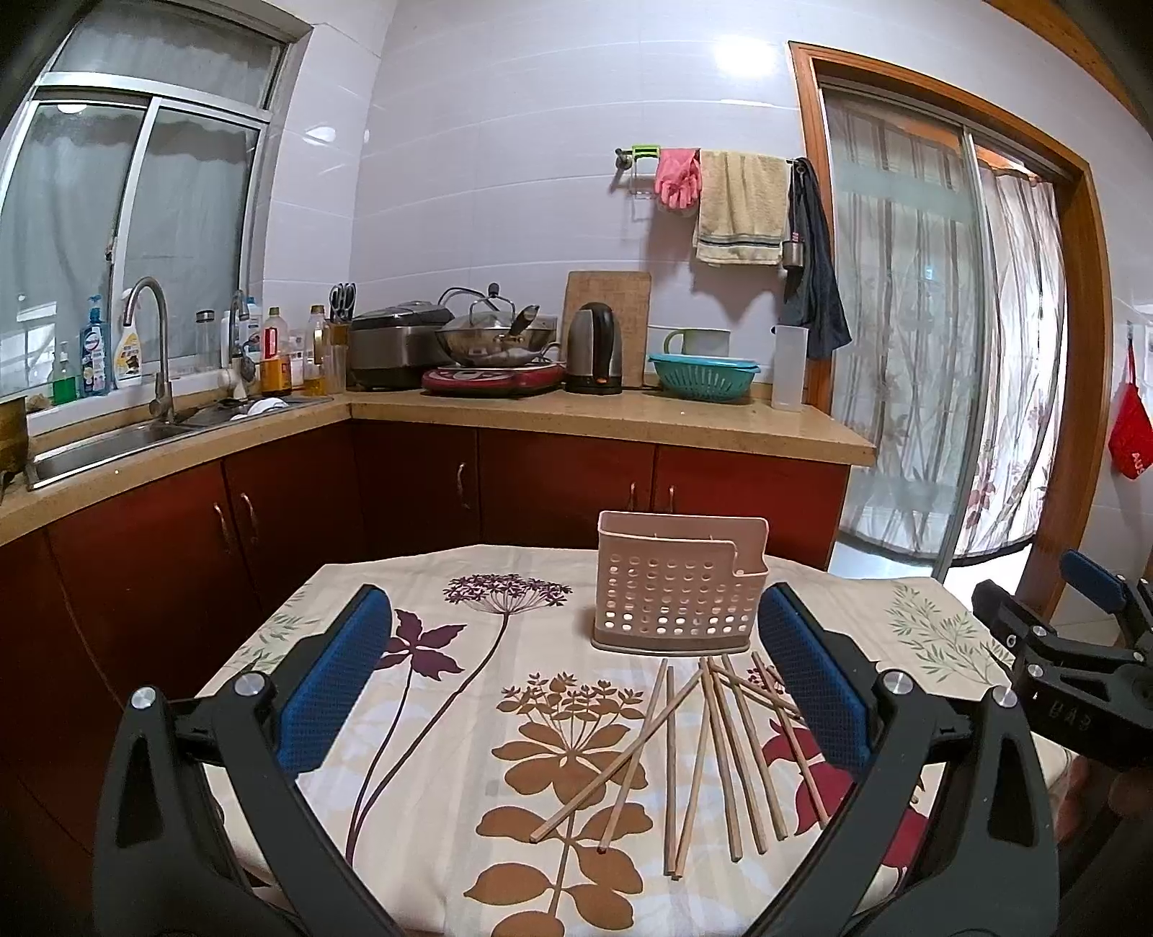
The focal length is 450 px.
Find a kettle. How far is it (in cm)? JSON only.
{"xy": [594, 333], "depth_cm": 105.2}
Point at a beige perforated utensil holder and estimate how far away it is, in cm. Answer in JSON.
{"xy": [678, 580], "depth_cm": 43.1}
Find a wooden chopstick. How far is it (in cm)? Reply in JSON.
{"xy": [626, 782], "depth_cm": 28.6}
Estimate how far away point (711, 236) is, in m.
1.103
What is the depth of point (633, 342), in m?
1.244
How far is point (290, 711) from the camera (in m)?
0.060
